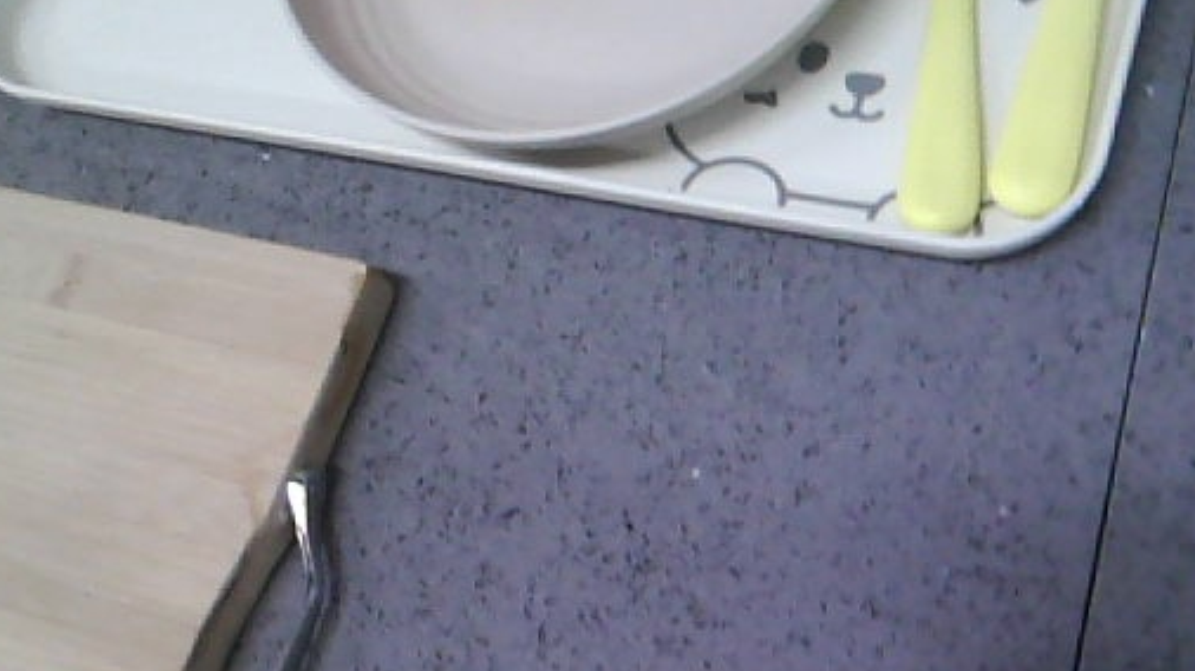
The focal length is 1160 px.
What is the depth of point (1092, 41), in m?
0.322
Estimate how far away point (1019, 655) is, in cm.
28.5
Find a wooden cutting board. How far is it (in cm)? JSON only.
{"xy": [161, 365], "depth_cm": 34.2}
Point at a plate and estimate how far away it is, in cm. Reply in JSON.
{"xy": [591, 46], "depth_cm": 36.6}
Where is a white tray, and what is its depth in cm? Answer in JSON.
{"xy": [161, 31], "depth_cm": 40.0}
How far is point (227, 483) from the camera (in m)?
0.325
